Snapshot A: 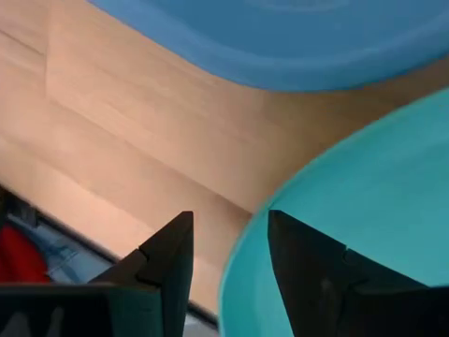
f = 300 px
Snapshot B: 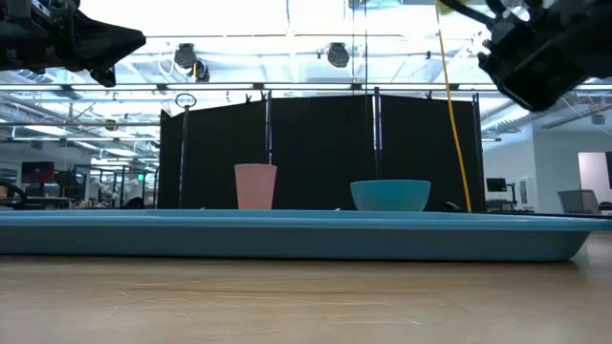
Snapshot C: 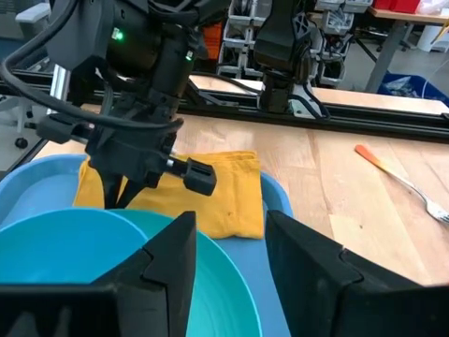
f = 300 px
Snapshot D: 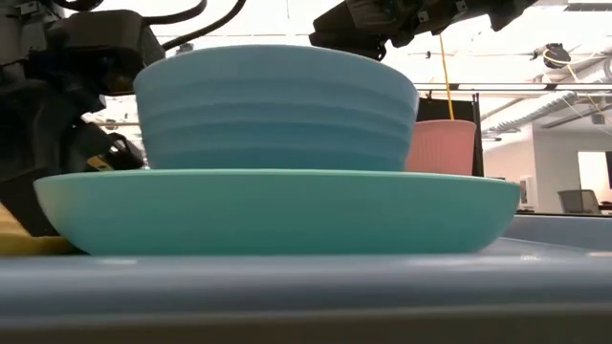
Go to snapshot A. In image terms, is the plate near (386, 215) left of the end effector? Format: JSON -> {"value": false}
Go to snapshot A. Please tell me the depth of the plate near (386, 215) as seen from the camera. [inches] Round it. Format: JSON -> {"value_in": 5}
